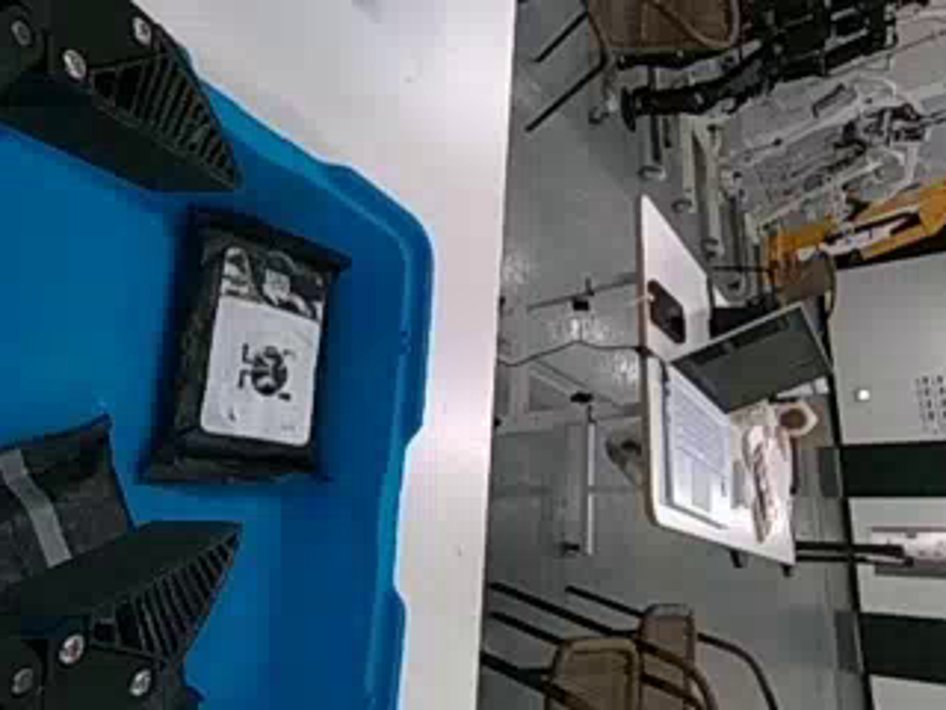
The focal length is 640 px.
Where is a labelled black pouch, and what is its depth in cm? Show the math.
Location: (246, 415)
Edges: (230, 480), (267, 225)
Apparent size = √((267 − 230)² + (480 − 225)²) = 258 px
Physical size ≈ 13.0 cm
Depth = focal length × physical size ÷ apparent size = 640 × 13.0 ÷ 258 = 32.2 cm
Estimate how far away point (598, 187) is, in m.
2.93
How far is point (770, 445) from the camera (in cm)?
168.9
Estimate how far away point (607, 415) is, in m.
1.20
